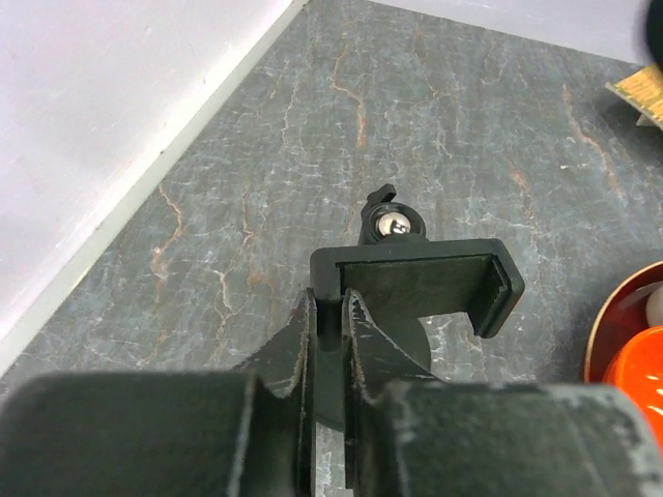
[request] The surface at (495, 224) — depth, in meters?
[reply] 0.388m
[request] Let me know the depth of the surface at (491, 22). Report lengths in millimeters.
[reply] 578mm
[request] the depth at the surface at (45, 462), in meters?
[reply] 0.030m
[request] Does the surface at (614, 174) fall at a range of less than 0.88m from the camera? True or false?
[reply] true
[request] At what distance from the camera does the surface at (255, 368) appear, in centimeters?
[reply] 8.0cm
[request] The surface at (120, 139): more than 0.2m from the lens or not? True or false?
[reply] true
